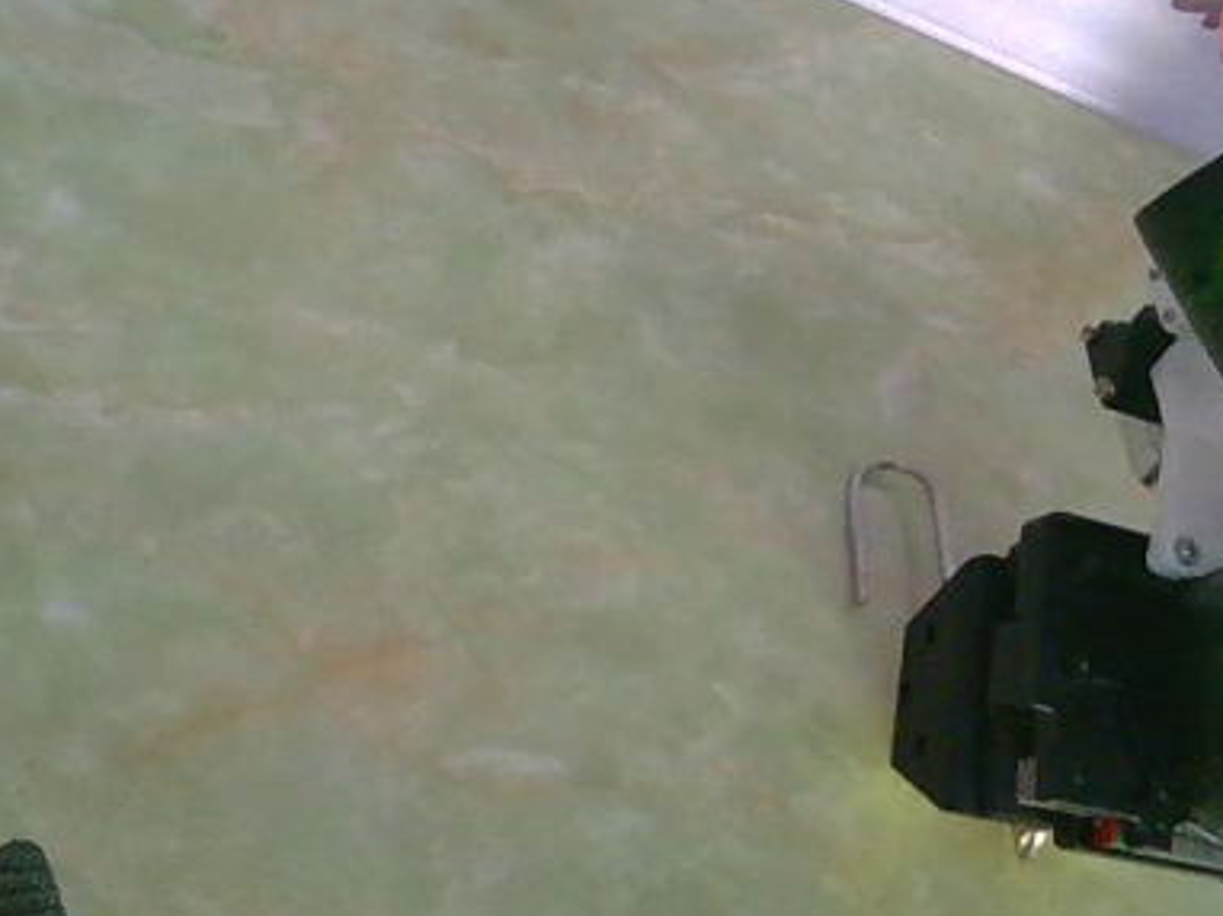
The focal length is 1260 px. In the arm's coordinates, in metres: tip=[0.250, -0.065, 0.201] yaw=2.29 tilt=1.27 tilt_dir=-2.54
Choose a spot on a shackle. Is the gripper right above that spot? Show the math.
Shackle: at (898, 520)
Going straight down, the gripper lands: below the picture
Offset right in the picture ≈ 0.144 m
Offset up in the picture ≈ 0.210 m
Picture right, in the arm's axes = (cos(yaw), sin(yaw)) = (cos(2.29), sin(2.29)) = (-0.659, 0.752)
Picture up, in the arm's axes = (-sin(yaw), cos(yaw)) = (-0.752, -0.659)
Move = offset right × picture right + offset up × picture up = 0.144 × (-0.659, 0.752) + 0.210 × (-0.752, -0.659) = (-0.253, -0.030) m
Goal = tip + move = (0.250, -0.065) + (-0.253, -0.030) = (-0.003, -0.095) m
Length of the move = √((-0.253)² + (-0.030)²) = 0.255 m
Lined up (within 0.02 m)? 0.255 ≥ 0.02, so no
